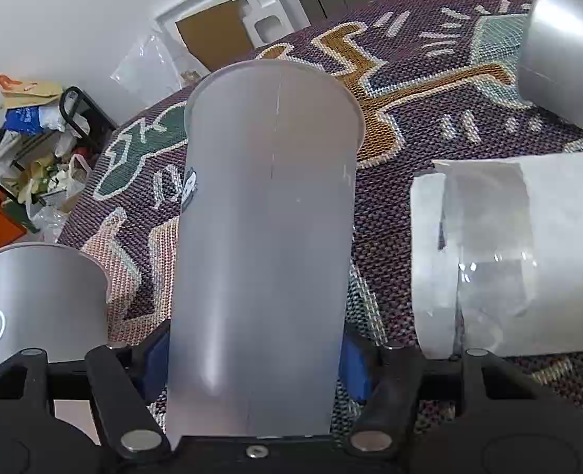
Prompt: So how far away from us is the spot at pixel (2,5) in this picture?
Response: 1031 mm or so.

Prompt: Depth reading at the spot at pixel (378,303)?
Response: That's 173 mm.

Prompt: Can you tell how far the spot at pixel (523,364) is from the camera?
Response: About 131 mm from the camera.

Prompt: What's the distance between the spot at pixel (128,102) and the spot at pixel (53,219)?
Response: That's roughly 741 mm.

